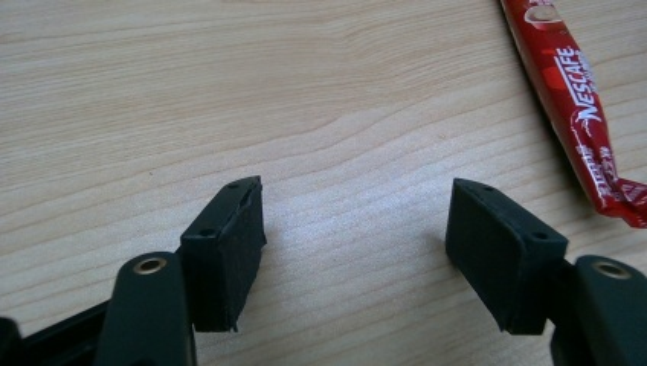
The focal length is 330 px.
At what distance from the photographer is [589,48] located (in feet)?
0.514

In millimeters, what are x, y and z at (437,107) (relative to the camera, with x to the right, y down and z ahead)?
(47, -32, 138)

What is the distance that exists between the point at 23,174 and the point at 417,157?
146 mm

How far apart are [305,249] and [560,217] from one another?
88mm

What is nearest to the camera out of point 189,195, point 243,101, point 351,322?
point 351,322

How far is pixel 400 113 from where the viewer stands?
0.447ft

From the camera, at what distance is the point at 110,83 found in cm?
14.4

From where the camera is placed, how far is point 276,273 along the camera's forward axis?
10.4 centimetres

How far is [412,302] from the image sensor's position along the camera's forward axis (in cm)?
10.0

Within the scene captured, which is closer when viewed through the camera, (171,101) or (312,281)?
(312,281)

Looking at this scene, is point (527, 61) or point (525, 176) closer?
point (525, 176)

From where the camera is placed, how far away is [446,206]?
0.380 ft

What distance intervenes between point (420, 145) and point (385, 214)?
0.033 m

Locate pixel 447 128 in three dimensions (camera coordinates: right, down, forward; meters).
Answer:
(0.050, -0.022, 0.132)

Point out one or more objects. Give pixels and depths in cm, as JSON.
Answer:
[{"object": "packet", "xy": [577, 107], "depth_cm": 11.6}]

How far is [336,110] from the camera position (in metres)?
0.137

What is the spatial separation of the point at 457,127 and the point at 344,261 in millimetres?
72

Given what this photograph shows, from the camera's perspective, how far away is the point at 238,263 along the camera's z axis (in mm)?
71
